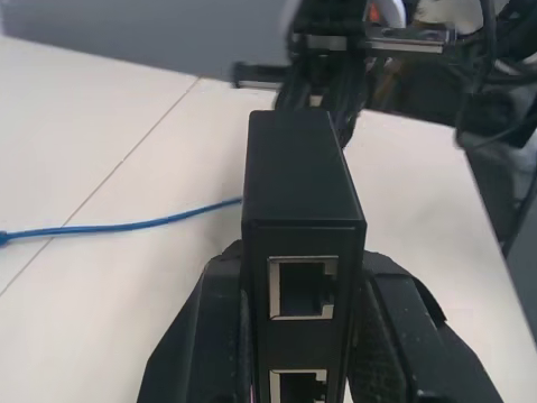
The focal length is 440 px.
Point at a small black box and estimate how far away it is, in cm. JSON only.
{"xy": [304, 221], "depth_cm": 7.0}
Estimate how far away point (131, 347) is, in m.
0.286
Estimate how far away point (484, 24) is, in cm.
25.7
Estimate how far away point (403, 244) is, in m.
0.411
